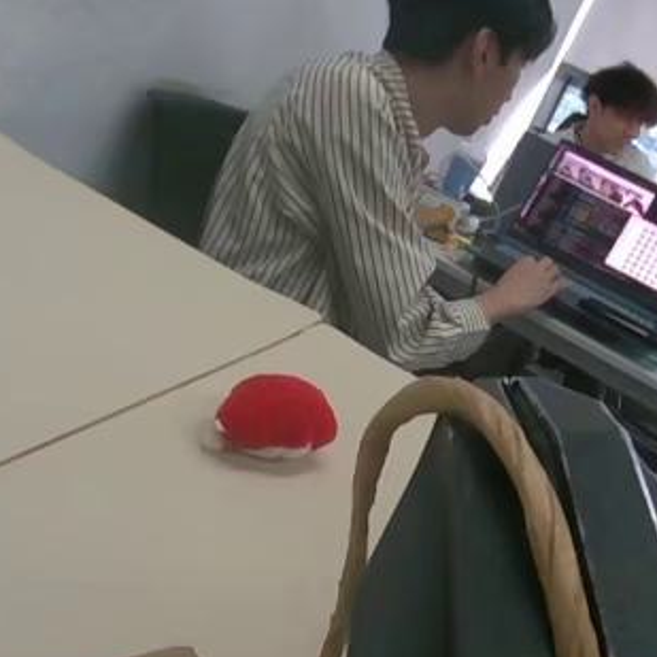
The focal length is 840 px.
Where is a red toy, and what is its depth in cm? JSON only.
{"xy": [273, 413], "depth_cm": 49.4}
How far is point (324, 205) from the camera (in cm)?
106.2
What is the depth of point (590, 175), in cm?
141.5
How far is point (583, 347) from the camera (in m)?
1.21
